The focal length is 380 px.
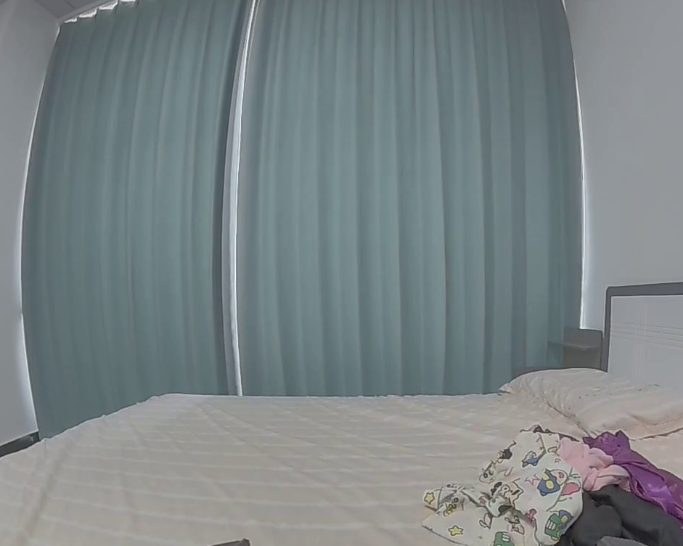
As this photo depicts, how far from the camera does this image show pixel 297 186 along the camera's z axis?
1.953 metres

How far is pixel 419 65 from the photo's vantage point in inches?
75.57

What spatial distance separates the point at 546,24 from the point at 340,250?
69.12 inches

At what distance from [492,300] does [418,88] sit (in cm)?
117.0

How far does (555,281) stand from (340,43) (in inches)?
67.81

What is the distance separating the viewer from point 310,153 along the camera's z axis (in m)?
1.959

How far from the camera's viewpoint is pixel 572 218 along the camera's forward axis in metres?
1.729

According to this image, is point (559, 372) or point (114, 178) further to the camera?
point (114, 178)

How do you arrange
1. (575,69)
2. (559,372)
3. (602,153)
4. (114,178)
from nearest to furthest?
(559,372), (602,153), (575,69), (114,178)

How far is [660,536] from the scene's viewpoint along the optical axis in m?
0.309

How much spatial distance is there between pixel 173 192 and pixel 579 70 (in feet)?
7.408

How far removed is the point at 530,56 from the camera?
72.12 inches

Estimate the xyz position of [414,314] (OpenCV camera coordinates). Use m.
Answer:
(0.355, 0.194, 1.813)

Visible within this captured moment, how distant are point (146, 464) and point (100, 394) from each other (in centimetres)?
158.4

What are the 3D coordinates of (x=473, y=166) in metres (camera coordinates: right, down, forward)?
(0.639, -0.554, 1.828)

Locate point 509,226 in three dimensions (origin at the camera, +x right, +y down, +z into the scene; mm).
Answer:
(823, -261, 1786)

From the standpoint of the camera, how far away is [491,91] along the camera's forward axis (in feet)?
6.075

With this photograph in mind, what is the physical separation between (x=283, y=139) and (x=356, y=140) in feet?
1.224

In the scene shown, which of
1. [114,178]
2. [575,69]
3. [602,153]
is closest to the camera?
[602,153]

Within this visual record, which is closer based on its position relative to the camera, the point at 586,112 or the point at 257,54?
the point at 586,112

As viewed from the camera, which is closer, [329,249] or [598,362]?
[598,362]

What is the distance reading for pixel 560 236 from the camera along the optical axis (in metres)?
1.751

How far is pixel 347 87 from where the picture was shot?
196.6 cm
